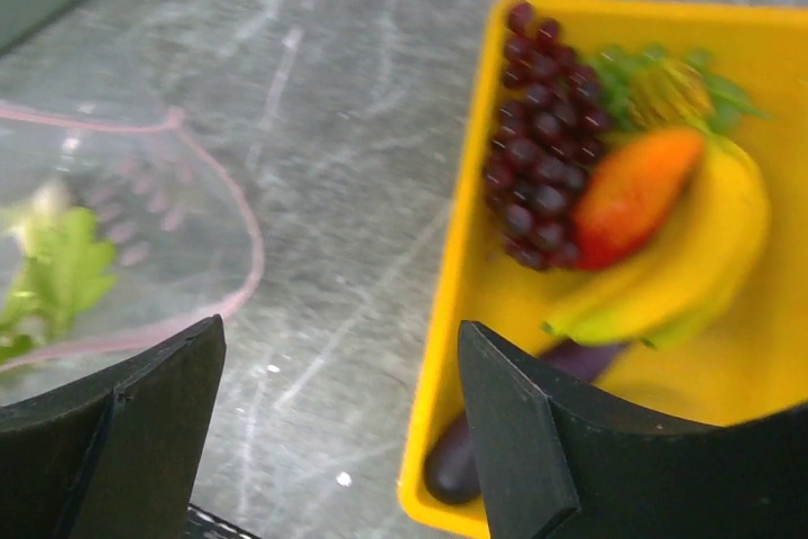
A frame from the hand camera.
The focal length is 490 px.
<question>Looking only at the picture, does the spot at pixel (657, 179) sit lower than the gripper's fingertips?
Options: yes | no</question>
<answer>no</answer>
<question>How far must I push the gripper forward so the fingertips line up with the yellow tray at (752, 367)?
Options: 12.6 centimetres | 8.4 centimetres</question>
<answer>8.4 centimetres</answer>
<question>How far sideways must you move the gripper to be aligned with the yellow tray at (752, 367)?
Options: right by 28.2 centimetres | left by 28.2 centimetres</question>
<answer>right by 28.2 centimetres</answer>
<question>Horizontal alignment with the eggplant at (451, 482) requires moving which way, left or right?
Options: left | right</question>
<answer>right</answer>
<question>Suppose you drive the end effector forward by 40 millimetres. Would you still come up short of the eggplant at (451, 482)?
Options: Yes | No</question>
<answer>No</answer>
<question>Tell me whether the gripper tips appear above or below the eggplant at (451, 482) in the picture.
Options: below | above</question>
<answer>above</answer>
